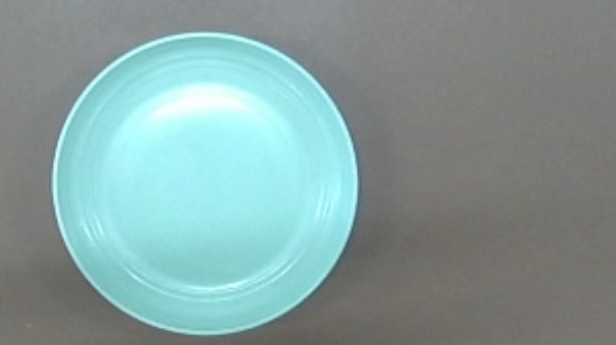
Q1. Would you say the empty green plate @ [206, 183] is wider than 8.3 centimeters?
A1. yes

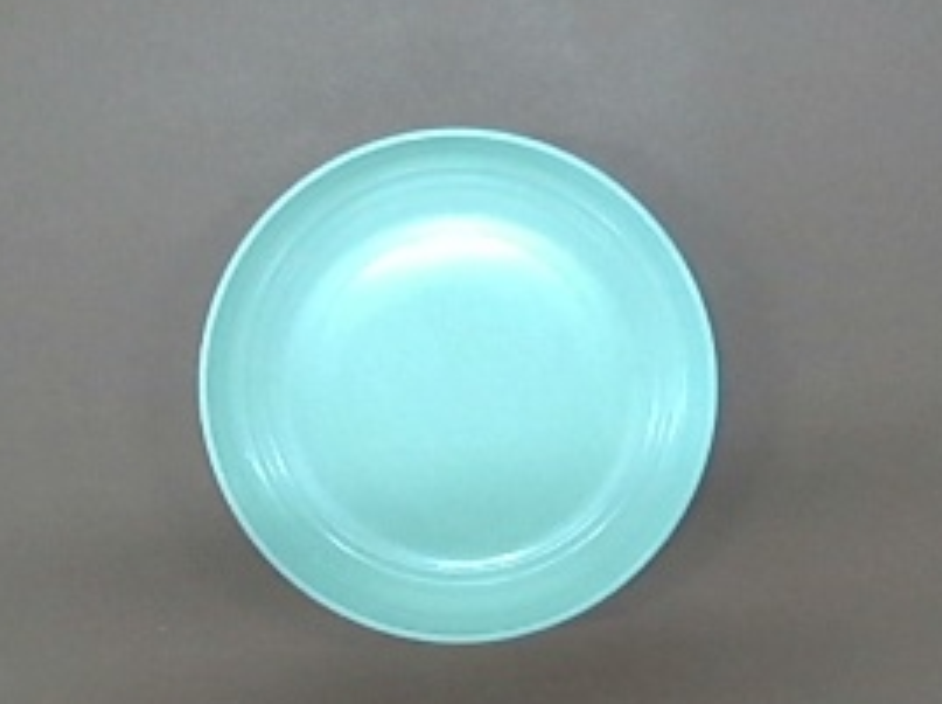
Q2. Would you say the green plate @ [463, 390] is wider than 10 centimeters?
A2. yes

